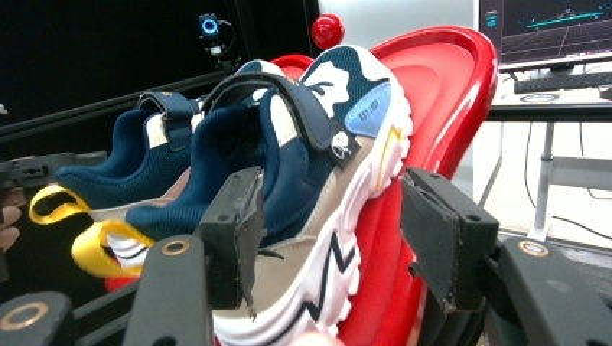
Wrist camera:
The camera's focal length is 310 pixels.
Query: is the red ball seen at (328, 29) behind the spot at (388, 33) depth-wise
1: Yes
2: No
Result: 2
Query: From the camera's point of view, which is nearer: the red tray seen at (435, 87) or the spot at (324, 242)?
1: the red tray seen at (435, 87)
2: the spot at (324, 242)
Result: 2
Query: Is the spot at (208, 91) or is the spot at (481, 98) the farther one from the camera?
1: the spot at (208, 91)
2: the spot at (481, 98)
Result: 1
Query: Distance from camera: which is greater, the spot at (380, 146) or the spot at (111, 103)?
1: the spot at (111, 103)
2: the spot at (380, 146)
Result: 1
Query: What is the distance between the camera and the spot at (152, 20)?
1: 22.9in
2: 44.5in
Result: 2
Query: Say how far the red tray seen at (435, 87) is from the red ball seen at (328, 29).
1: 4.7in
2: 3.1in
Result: 1
